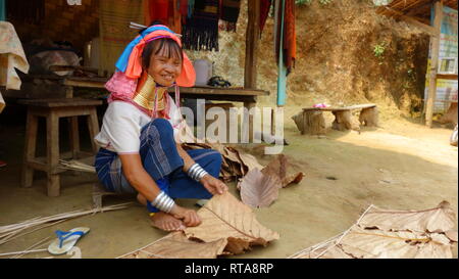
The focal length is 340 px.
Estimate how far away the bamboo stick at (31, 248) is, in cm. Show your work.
Endpoints: (14, 257), (50, 237)
Real size ≈ 20.5 cm
Size in the image = sqrt((50 - 14)^2 + (257 - 237)^2) = 41 px
Depth = focal length * real size / size in the image = 340 * 20.5 / 41 = 170.0 cm
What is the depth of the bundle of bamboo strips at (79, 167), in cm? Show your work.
Endpoints: (59, 162), (95, 169)
Real size ≈ 27.1 cm
Size in the image = sqrt((95 - 59)^2 + (169 - 162)^2) = 37 px
Depth = focal length * real size / size in the image = 340 * 27.1 / 37 = 249.0 cm
